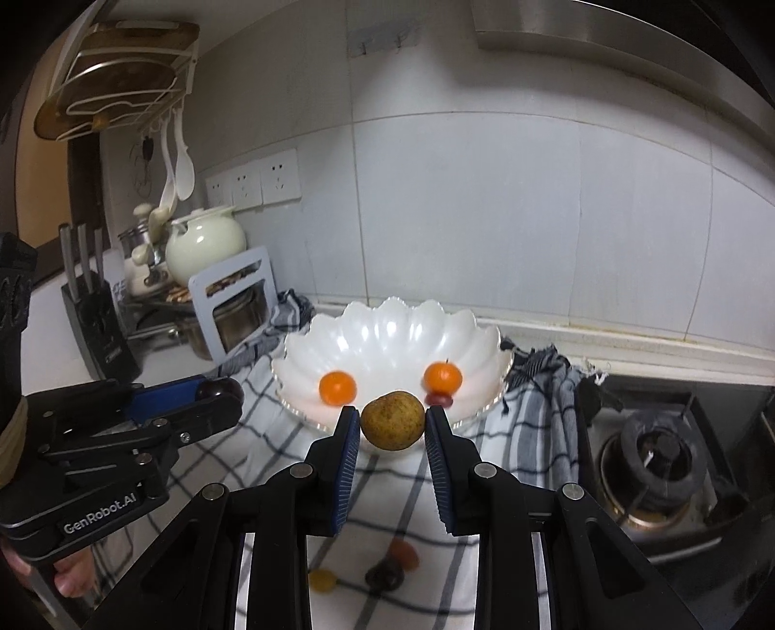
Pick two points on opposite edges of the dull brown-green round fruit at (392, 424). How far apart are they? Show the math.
Real size ≈ 2.4 cm
Endpoints: (392, 392), (392, 450)
Apparent size = 450 - 392 = 58 px
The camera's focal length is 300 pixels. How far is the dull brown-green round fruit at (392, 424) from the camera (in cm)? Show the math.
Depth = focal length × real size / apparent size = 300 × 2.4 / 58 = 12.4 cm
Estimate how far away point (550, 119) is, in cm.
28.6
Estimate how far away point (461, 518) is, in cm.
6.5
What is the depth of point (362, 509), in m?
0.241
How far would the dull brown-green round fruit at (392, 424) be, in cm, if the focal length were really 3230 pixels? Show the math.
Depth = focal length × real size / apparent size = 3230 × 2.4 / 58 = 133.7 cm
